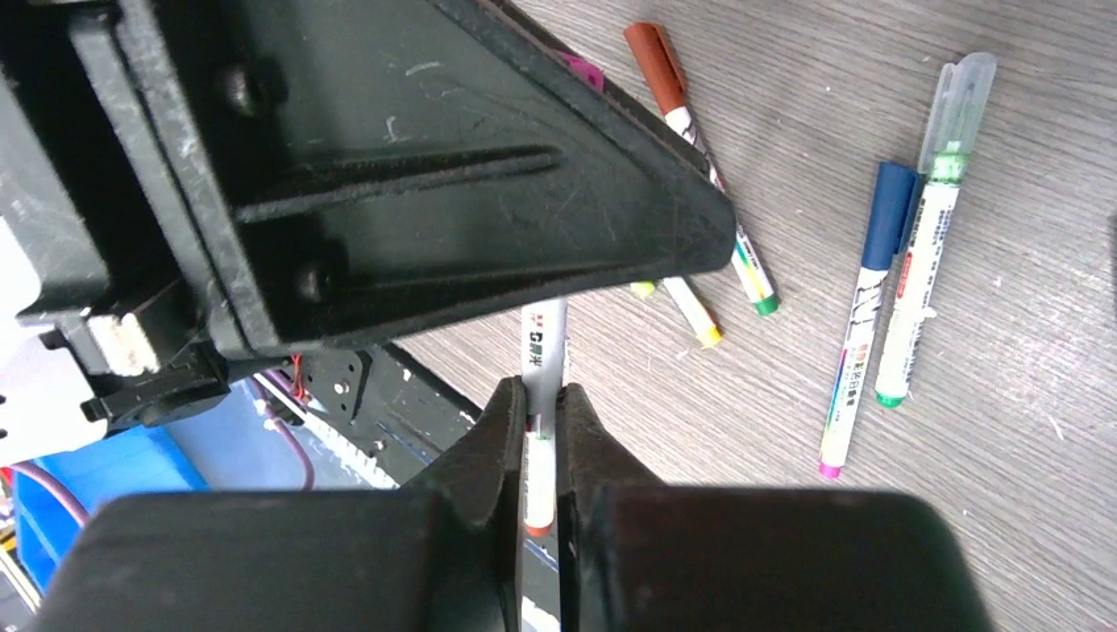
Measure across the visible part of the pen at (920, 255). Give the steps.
Physical span ≈ 13.5 cm
Edges: (882, 404), (972, 54)
Span in pixels = √((972 - 882)² + (404 - 54)²) = 361 px
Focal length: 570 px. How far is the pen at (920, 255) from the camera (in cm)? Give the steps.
Distance = focal length · physical span / span in pixels = 570 · 13.5 / 361 = 21.3 cm
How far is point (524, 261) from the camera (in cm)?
9.9
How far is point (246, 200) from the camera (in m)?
0.079
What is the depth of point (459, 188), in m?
0.092
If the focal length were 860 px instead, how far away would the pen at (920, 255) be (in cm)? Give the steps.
Distance = focal length · physical span / span in pixels = 860 · 13.5 / 361 = 32.2 cm
